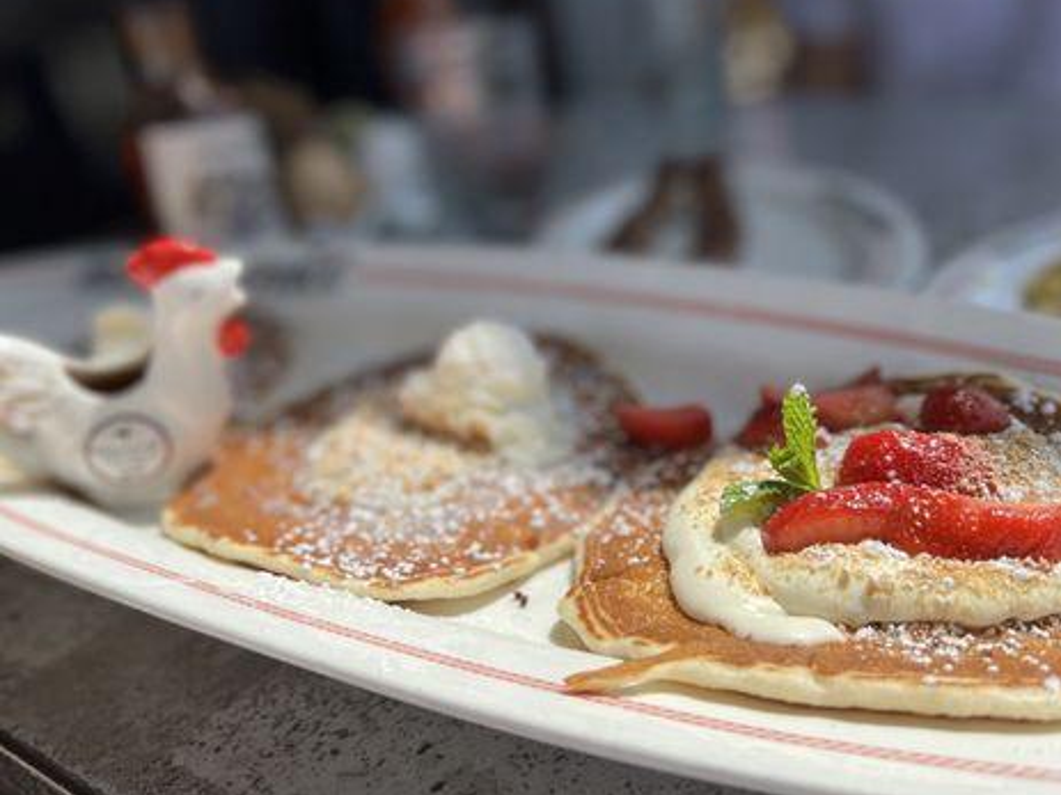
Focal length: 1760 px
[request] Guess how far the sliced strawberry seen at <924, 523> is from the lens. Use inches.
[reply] Roughly 15.7 in
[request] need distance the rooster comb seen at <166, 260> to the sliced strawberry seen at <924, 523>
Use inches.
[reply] Roughly 8.7 in
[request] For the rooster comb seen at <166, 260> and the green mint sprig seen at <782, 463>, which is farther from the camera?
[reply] The rooster comb
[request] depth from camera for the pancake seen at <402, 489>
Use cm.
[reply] Roughly 48.0 cm
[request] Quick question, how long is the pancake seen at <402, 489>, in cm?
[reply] Roughly 12.7 cm
